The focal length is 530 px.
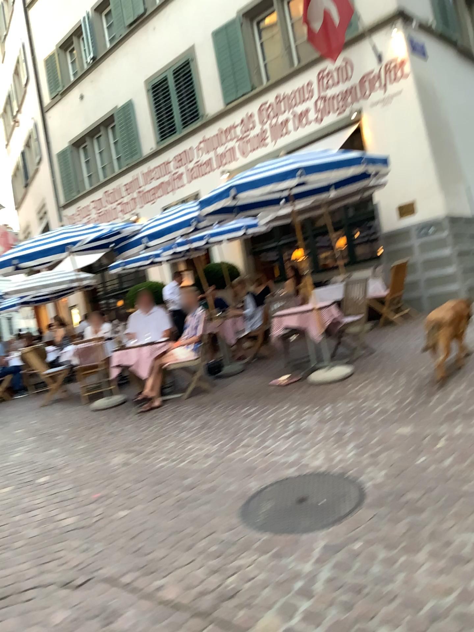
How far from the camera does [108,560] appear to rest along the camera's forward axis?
2816 millimetres

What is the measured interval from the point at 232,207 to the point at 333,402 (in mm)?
1959

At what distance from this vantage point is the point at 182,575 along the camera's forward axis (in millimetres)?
2496

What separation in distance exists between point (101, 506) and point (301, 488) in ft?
4.59

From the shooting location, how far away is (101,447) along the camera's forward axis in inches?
193

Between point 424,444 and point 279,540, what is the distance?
126cm

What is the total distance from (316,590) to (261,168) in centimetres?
360

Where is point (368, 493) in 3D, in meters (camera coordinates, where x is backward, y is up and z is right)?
(-2.86, -1.00, 0.72)

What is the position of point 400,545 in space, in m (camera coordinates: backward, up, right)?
(-2.31, -1.04, 0.72)

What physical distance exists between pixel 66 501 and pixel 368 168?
3583mm

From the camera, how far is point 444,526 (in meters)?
2.39

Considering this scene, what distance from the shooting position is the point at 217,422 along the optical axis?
4887 millimetres

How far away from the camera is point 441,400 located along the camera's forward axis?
158 inches

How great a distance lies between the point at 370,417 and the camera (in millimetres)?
4094

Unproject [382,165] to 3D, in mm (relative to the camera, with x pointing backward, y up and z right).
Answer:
(-4688, 1280, 1307)

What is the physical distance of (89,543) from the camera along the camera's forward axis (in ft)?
10.0

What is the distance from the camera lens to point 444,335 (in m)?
4.31

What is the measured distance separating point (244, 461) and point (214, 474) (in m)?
0.24
